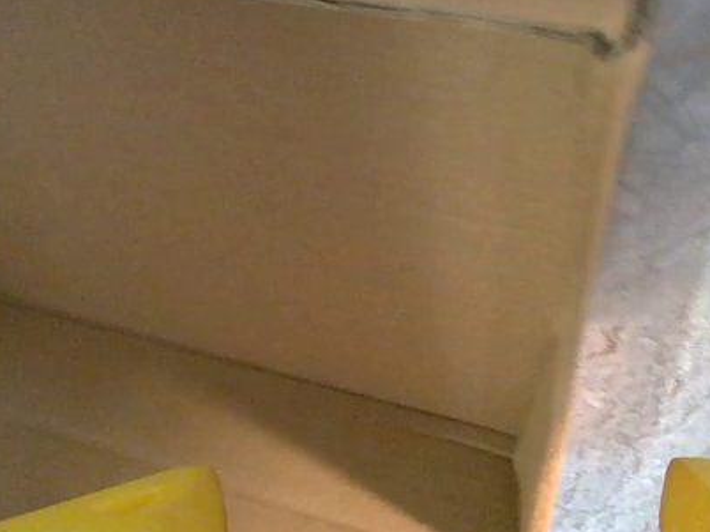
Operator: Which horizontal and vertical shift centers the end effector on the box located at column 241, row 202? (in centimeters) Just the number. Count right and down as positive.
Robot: (-5.4, 0.0)
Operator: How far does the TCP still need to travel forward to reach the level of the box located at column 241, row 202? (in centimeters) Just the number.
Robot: 10.5
